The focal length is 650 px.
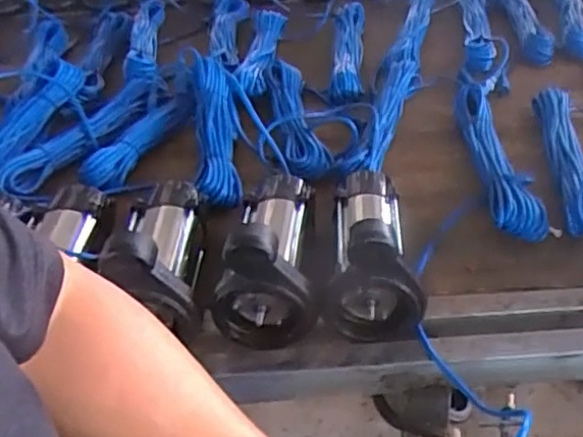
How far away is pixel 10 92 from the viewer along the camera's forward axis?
1280 mm

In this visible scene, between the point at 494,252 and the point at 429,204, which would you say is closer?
the point at 494,252

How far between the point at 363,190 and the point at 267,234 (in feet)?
0.627

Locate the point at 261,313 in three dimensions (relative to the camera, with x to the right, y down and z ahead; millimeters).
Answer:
(-33, 109, 766)

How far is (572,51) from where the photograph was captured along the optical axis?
119.3 cm

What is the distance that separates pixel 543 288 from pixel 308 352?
1.017 feet

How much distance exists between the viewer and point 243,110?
106.7cm

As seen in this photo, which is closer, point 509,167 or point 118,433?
point 118,433

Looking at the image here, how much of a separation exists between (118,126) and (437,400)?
28.08 inches

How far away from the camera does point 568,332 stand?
74.1 centimetres

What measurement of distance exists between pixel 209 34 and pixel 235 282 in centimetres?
75.5

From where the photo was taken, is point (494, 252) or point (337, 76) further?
point (337, 76)

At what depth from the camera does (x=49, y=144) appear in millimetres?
1108

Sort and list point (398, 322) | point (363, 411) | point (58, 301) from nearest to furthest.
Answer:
1. point (58, 301)
2. point (398, 322)
3. point (363, 411)

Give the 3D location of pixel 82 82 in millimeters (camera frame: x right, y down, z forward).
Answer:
(-397, -264, 1317)

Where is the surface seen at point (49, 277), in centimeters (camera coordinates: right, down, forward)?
(-14.5, 3.6, 42.4)

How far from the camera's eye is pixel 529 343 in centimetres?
73.4

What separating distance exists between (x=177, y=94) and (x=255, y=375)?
57.8 centimetres

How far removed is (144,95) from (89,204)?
0.356 meters

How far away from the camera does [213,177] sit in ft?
3.263

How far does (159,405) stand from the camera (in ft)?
1.441

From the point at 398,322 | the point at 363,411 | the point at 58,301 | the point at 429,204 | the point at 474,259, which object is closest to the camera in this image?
the point at 58,301

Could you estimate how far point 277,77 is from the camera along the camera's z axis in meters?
1.192
